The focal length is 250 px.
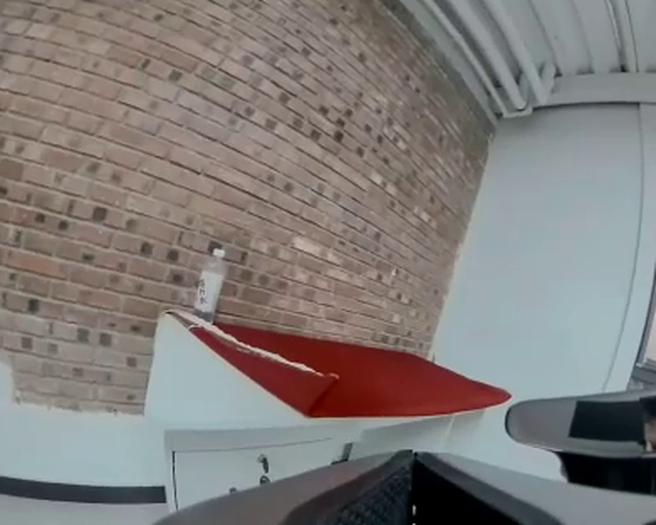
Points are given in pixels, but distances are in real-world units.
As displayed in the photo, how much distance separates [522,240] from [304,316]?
1.277 meters

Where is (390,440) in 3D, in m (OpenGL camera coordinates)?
(0.224, -0.743, -0.875)

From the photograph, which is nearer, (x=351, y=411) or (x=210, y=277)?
(x=351, y=411)

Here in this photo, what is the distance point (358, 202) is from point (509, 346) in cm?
107.0

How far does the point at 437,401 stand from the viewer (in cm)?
56.1

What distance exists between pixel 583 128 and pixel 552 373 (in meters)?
1.625

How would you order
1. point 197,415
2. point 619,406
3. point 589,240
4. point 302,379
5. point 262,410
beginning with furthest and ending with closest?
point 589,240, point 302,379, point 262,410, point 197,415, point 619,406

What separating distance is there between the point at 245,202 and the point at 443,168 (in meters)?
1.114

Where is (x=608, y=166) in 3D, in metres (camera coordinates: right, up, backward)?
(1.508, 0.694, -0.912)

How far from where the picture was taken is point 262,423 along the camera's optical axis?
1.067 feet

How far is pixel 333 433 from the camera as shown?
0.454 meters

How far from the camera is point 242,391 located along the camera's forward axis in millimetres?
410

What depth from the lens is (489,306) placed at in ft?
4.089

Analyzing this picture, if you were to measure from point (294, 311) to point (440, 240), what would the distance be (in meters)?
0.957

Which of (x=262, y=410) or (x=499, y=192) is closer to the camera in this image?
(x=262, y=410)

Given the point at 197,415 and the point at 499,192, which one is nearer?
the point at 197,415

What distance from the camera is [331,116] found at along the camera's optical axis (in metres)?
1.051

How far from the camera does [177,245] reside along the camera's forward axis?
82.5cm

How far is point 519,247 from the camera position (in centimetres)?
122.0

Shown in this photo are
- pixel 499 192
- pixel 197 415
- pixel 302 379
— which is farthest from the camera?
pixel 499 192

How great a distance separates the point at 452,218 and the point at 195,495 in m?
1.677

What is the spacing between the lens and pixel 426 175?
1.348 meters

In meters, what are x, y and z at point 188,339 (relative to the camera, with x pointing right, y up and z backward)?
(-0.347, -0.169, -0.602)
